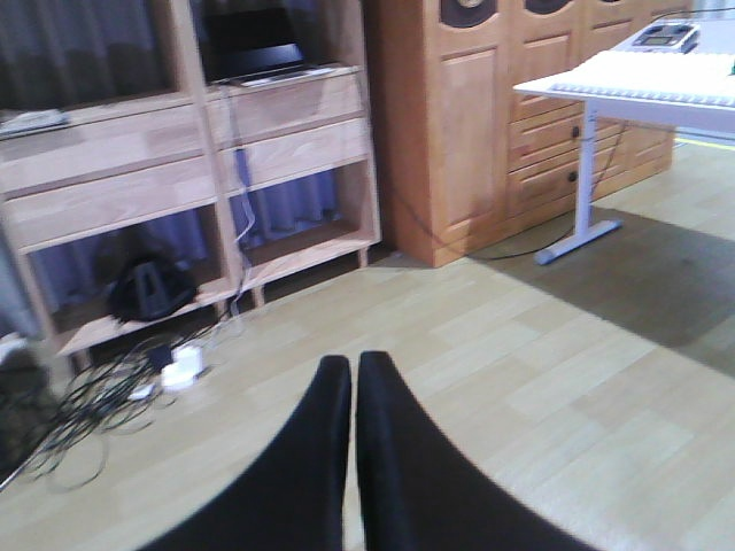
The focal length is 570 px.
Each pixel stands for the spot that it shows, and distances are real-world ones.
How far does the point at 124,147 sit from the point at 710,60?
1600 millimetres

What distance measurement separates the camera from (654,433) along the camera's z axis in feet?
4.35

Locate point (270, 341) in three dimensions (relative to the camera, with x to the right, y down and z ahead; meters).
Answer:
(-0.260, 0.283, 1.778)

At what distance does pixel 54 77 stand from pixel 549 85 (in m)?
1.50

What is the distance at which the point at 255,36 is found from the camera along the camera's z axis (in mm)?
1781

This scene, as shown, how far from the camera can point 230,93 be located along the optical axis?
5.433ft

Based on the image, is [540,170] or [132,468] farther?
[540,170]

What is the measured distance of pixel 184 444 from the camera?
1403 mm

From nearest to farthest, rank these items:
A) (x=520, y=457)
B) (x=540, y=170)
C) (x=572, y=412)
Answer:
1. (x=520, y=457)
2. (x=572, y=412)
3. (x=540, y=170)

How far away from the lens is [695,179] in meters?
2.70

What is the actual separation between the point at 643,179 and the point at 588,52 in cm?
81.7

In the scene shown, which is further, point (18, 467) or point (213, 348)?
point (213, 348)

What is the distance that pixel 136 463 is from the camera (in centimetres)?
136.8

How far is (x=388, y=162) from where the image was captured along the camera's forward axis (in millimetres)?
2114

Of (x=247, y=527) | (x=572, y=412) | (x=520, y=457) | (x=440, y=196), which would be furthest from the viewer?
(x=440, y=196)

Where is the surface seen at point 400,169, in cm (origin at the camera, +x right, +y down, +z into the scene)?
(16.9, -29.8, 206.1)

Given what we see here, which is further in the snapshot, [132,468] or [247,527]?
[132,468]

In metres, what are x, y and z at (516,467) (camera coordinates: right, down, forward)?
(0.362, 0.483, 1.275)

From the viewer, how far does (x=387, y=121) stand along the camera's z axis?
2011mm

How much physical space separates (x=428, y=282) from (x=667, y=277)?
0.80 m

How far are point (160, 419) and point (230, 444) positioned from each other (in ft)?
0.80

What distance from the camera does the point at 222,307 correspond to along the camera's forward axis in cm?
189.4

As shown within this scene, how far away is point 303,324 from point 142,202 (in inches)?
24.39
